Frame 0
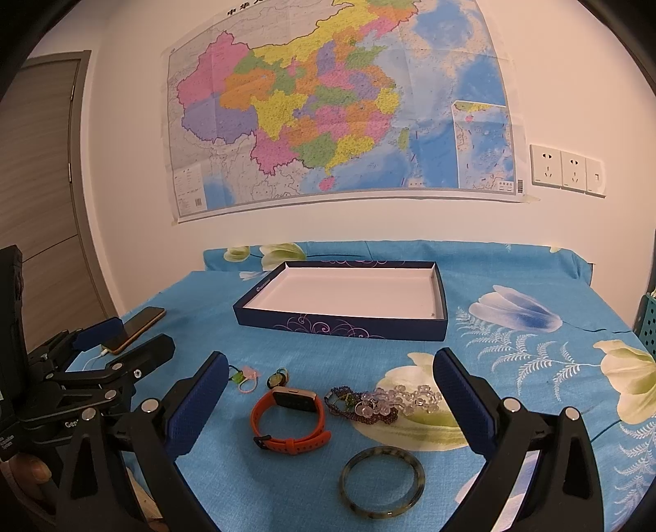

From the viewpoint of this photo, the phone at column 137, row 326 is 362 mm away.
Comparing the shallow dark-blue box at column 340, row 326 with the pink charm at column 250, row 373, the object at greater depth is the shallow dark-blue box.
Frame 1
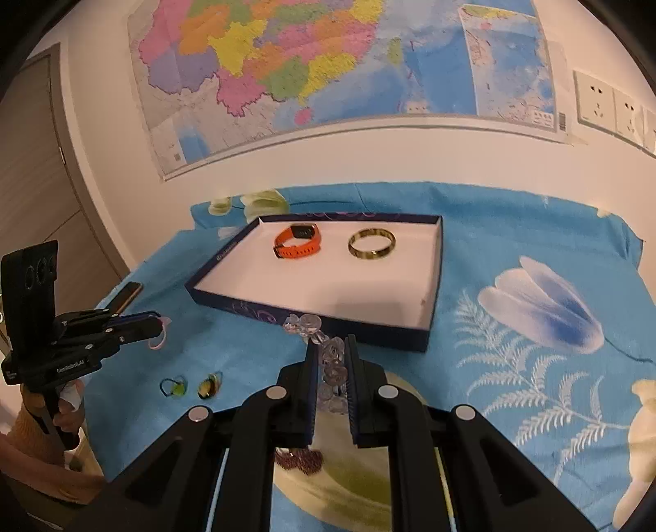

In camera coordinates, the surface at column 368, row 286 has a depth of 265 mm.
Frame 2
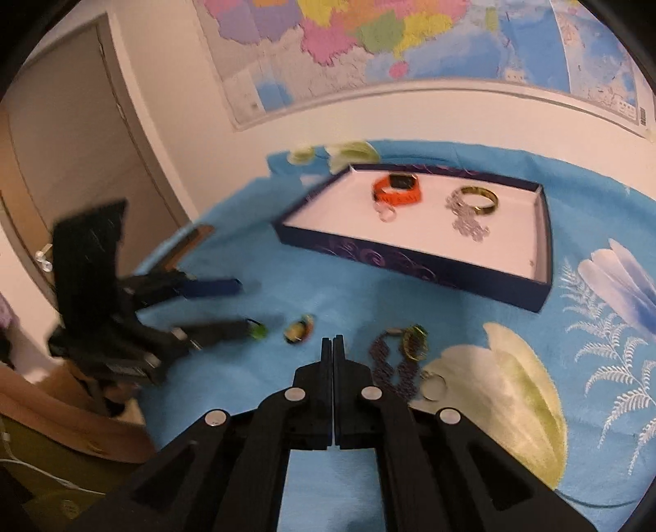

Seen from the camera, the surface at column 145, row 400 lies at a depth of 187 mm.
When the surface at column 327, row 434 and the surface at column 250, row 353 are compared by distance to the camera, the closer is the surface at column 327, row 434.
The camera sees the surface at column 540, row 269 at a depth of 161 mm.
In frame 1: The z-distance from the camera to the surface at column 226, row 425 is 69 mm.
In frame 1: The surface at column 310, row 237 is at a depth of 362 mm.
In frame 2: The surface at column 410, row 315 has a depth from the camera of 185 mm.
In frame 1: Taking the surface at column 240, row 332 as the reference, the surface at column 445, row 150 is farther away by 54 mm.
